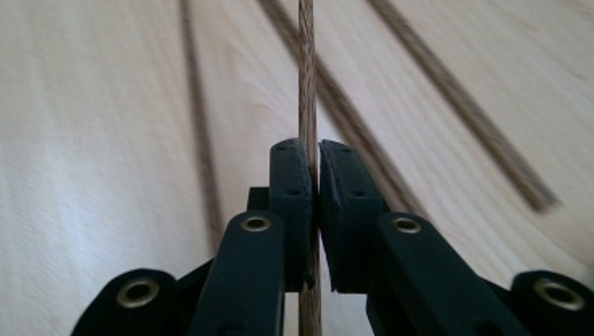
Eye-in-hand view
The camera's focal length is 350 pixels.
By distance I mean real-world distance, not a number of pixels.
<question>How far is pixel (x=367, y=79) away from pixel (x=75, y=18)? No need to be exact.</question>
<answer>Approximately 7 inches.</answer>
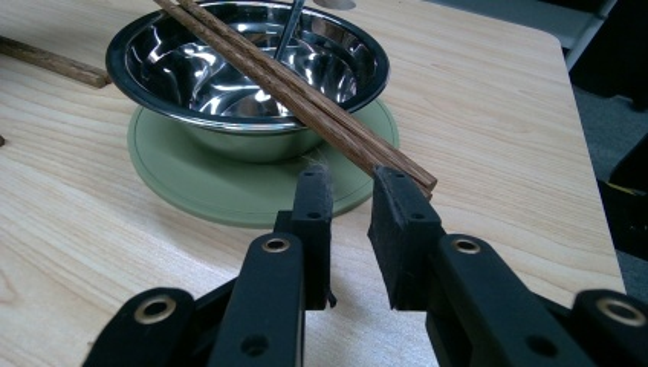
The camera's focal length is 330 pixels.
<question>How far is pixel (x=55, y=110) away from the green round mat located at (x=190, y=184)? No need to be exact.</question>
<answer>Approximately 4 inches.</answer>
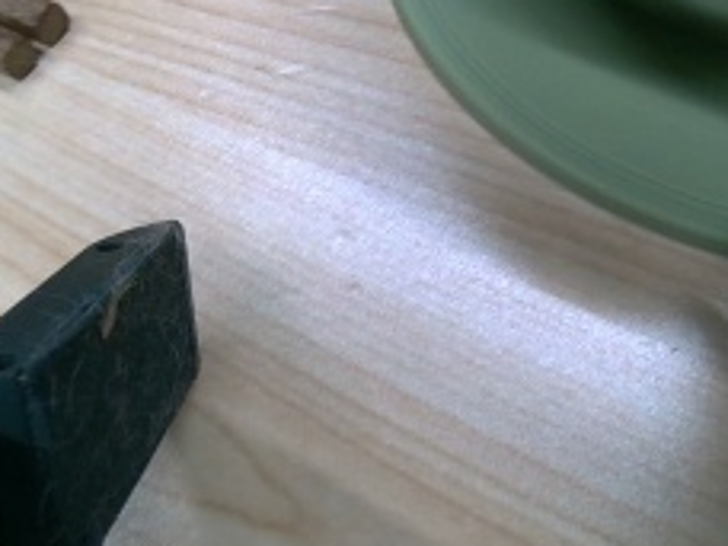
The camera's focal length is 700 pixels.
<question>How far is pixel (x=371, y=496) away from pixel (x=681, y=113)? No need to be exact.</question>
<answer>Approximately 3 inches.</answer>
